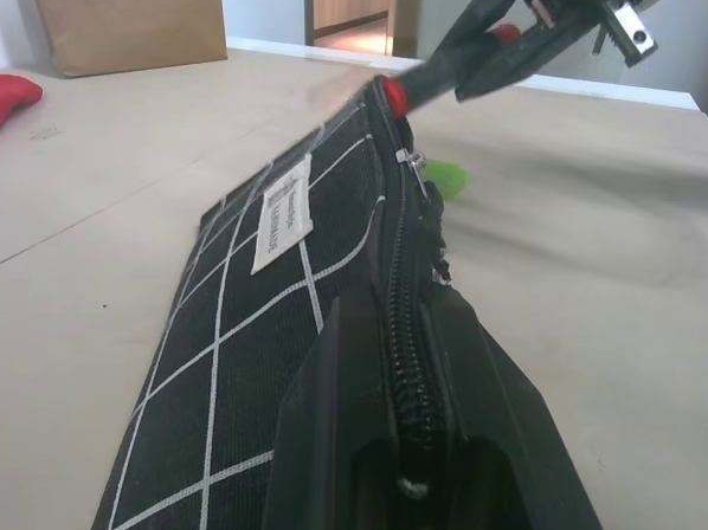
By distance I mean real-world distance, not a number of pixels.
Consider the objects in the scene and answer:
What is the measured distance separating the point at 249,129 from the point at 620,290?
35.1cm

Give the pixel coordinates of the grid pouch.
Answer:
(269, 273)

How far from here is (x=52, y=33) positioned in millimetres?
572

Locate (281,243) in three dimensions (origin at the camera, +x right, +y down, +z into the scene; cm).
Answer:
(-2.5, -0.8, 16.1)

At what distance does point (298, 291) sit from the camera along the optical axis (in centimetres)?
13.2

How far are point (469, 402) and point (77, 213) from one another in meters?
0.324

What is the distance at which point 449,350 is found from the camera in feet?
0.220

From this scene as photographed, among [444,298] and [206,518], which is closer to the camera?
[444,298]

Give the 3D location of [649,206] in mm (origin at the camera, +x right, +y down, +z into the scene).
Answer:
(203, -40, 324)

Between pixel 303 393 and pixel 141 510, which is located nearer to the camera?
pixel 303 393

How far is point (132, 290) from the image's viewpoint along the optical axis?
0.804 ft

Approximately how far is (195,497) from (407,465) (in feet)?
0.248

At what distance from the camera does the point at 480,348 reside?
69 millimetres

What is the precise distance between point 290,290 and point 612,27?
179 mm

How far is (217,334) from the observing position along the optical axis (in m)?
0.156

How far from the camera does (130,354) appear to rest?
207 millimetres

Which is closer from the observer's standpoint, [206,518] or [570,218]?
[206,518]

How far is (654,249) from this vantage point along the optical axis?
11.00 inches
